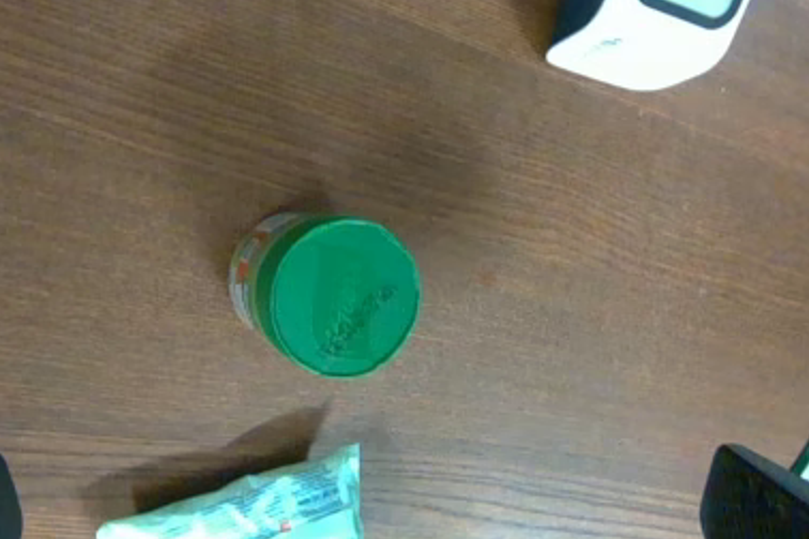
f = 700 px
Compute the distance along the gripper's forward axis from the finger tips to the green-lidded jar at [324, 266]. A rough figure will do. about 17cm
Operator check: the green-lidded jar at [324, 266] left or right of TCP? left
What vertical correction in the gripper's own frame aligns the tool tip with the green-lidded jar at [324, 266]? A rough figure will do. 6cm down
